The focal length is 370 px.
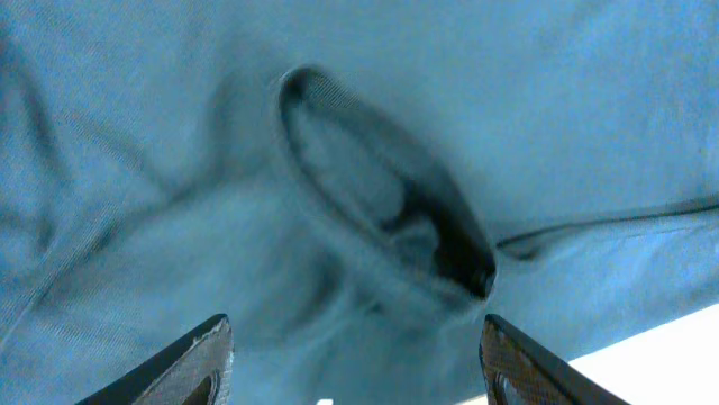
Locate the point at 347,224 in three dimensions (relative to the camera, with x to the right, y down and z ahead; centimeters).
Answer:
(-0.7, 1.1, 19.1)

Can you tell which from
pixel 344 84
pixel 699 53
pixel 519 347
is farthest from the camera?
pixel 699 53

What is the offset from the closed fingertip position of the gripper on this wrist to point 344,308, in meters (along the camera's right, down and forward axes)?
(-0.008, 0.023, 0.102)

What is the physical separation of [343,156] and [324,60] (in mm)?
47

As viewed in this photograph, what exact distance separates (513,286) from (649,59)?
20.5 cm

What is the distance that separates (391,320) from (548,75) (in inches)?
7.26

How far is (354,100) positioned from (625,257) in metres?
0.261

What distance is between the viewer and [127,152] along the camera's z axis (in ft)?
0.487

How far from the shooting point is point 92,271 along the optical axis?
0.487 ft

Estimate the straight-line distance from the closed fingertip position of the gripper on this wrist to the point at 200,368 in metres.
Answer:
0.038

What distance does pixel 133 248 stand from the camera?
0.153 m

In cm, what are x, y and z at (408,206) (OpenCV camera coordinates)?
(2.7, 0.2, 20.5)

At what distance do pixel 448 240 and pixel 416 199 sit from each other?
0.110ft

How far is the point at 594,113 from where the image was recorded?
0.257 meters

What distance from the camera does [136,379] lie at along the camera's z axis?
0.201 ft

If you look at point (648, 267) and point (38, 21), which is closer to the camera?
point (38, 21)

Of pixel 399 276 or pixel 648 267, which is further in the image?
pixel 648 267

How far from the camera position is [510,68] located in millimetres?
222

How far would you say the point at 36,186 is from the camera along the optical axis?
138mm

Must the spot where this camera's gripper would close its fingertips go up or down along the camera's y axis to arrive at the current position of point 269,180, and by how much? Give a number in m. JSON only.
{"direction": "up", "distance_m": 0.045}

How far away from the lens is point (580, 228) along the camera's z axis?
10.46 inches

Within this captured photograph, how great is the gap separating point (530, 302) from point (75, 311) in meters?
0.260

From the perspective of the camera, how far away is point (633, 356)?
0.316 m

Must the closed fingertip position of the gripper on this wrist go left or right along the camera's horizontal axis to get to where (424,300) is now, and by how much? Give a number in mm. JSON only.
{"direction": "right", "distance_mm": 39}

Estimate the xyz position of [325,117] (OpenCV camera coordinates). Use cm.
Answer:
(-1.8, -4.2, 18.0)

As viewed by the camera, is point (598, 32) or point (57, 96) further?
point (598, 32)

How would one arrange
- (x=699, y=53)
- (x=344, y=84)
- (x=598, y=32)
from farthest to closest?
1. (x=699, y=53)
2. (x=598, y=32)
3. (x=344, y=84)
